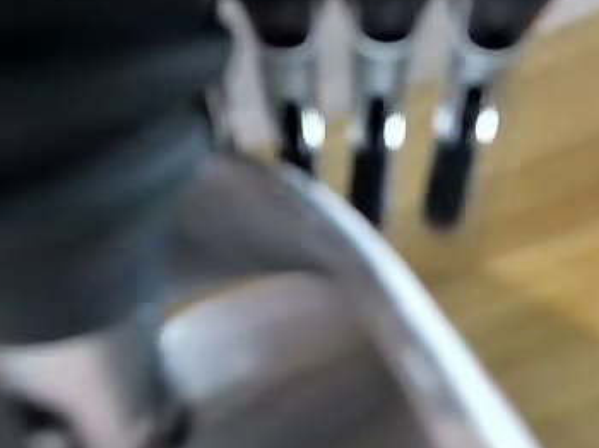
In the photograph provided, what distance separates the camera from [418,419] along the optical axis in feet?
0.38

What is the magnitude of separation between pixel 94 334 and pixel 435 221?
0.09 m

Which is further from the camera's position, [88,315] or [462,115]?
[462,115]

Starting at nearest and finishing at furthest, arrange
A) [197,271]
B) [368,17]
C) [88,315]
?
[88,315] → [368,17] → [197,271]

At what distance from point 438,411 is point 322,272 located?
85 mm

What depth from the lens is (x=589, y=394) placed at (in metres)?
0.13

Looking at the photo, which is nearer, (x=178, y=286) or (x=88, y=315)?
(x=88, y=315)

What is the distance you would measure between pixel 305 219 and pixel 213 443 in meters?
0.07

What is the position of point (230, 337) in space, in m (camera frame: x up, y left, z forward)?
(-0.033, 0.020, 0.153)

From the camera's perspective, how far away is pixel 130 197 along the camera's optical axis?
0.07 meters

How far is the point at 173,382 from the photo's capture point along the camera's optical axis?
13.8cm

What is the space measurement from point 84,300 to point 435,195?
8.9cm

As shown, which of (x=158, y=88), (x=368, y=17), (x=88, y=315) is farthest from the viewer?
(x=368, y=17)

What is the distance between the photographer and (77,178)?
6.6 cm

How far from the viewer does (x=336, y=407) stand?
0.422 ft

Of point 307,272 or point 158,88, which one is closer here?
point 158,88

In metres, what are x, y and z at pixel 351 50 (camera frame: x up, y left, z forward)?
(0.043, -0.013, 0.127)

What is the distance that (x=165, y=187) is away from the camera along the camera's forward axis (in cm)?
7.4

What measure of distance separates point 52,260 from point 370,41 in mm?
83

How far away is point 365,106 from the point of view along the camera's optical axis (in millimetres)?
131

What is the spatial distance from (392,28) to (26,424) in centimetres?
11.4

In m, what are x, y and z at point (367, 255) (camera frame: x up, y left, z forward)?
(-0.005, -0.010, 0.077)

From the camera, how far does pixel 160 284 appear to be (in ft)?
0.30
